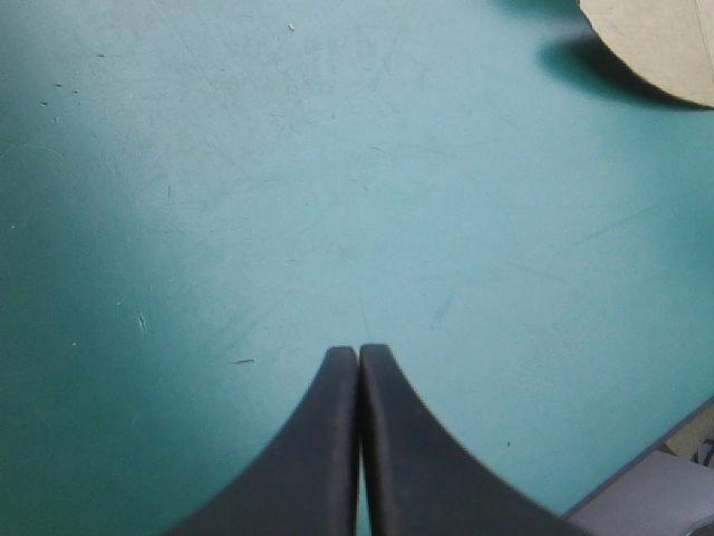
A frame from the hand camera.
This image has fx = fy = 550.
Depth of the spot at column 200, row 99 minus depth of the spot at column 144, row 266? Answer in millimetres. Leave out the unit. 43
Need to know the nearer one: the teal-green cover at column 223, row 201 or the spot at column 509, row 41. teal-green cover at column 223, row 201
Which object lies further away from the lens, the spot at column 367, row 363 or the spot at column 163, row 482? spot at column 163, row 482
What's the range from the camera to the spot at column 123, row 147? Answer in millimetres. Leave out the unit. 293
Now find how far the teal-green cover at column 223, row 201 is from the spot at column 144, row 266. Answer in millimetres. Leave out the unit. 50
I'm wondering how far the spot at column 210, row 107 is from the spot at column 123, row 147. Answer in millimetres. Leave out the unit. 51
